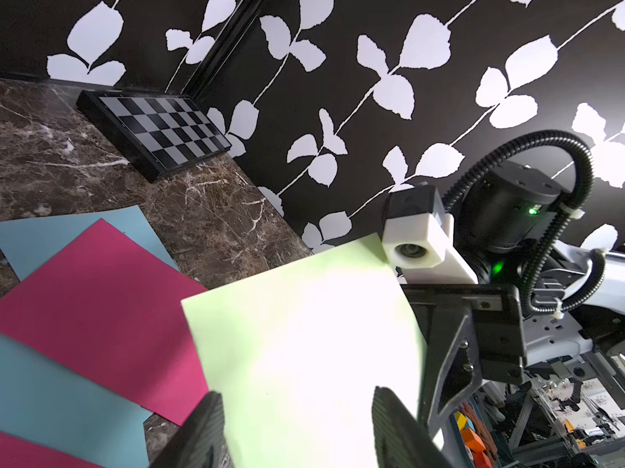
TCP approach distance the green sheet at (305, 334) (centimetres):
4
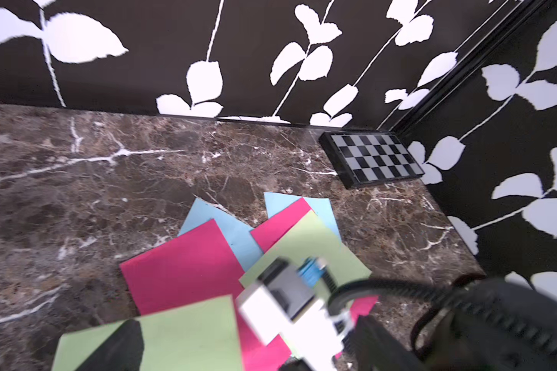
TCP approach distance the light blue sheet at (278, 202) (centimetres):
36
